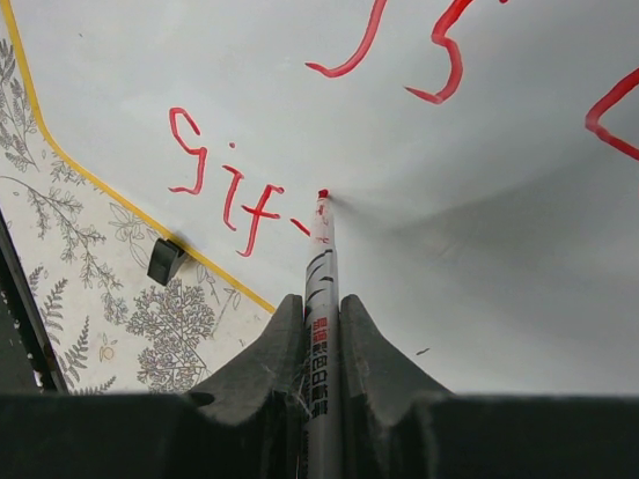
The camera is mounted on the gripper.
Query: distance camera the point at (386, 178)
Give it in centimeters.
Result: ~17.0 centimeters
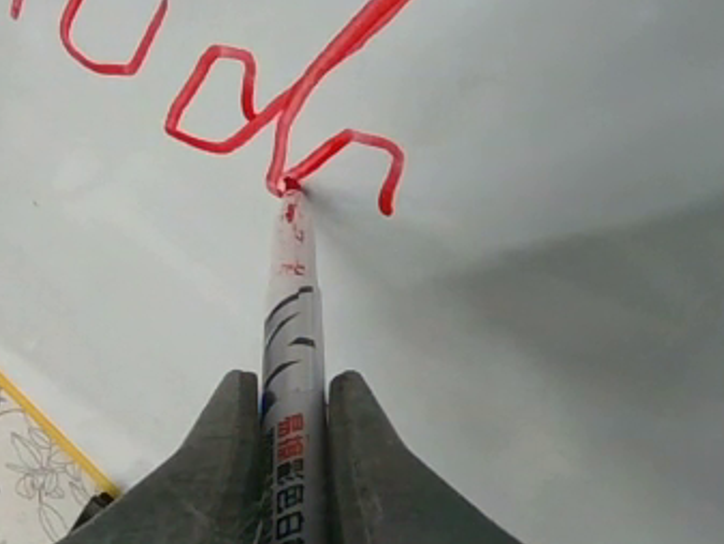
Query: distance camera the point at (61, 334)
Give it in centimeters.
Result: ~28.0 centimeters
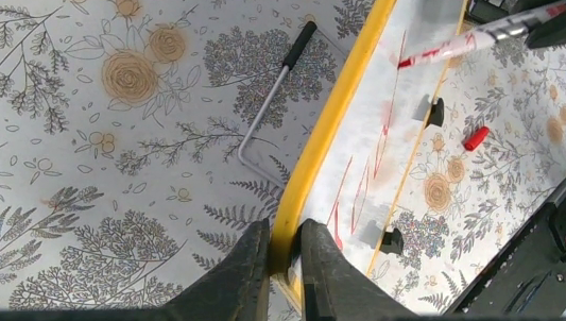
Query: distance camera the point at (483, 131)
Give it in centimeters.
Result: ~52.3 centimeters
